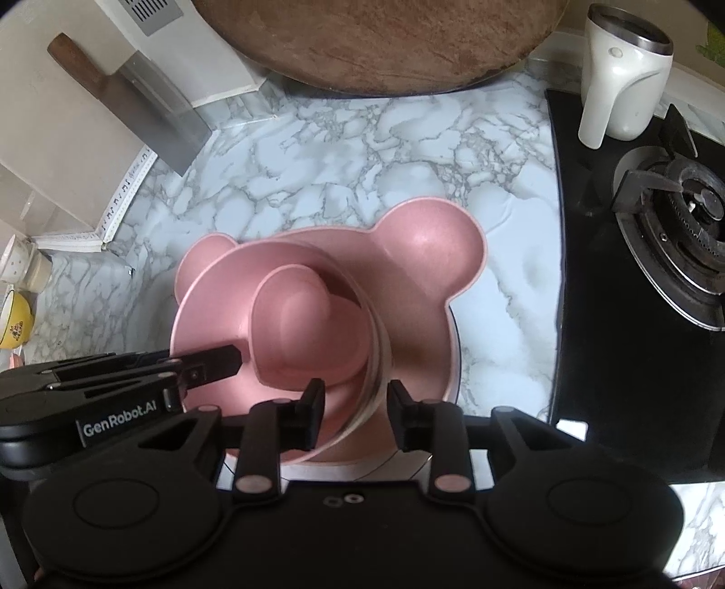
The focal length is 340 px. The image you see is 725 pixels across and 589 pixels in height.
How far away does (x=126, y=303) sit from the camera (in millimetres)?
368

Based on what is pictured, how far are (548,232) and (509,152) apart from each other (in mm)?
98

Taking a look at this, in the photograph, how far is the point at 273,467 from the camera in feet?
0.21

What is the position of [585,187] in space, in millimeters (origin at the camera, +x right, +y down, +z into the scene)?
(210, -111, 242)

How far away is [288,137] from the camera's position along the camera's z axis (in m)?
0.38

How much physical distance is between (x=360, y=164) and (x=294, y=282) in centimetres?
20.8

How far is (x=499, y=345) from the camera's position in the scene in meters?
0.23

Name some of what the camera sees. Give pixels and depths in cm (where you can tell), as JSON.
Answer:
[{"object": "yellow bowl", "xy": [14, 322]}, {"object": "white kettle", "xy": [621, 77]}, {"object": "gas hob", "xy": [680, 213]}, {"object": "pink bear-shaped plate", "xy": [431, 254], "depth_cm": 22.1}, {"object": "small pink heart-shaped dish", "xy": [308, 326], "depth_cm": 17.4}, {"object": "cleaver", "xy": [136, 104], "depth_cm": 31.5}]

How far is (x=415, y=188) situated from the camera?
29.8cm

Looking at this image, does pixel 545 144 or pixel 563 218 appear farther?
pixel 545 144

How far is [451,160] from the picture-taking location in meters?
0.30

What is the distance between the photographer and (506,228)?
0.26 meters

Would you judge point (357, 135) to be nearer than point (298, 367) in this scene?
No

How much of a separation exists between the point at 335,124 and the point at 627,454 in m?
0.44

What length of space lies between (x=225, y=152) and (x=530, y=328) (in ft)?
1.41

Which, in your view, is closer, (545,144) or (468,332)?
(468,332)

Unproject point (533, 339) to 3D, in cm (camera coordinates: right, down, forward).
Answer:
(13.0, 2.3, 22.4)

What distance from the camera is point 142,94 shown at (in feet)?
1.04
